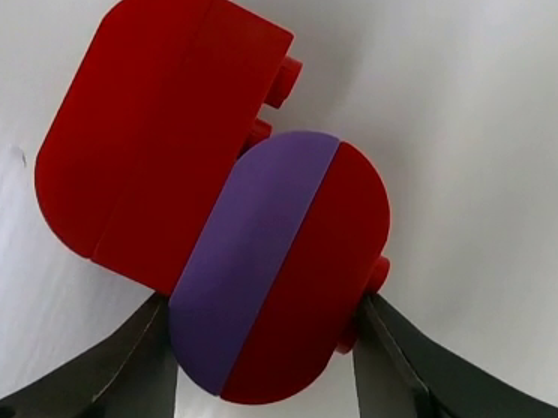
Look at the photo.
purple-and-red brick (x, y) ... (275,262)
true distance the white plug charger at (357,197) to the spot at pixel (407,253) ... not found
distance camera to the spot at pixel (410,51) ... 0.17 m
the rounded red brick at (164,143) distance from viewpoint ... 0.12 m
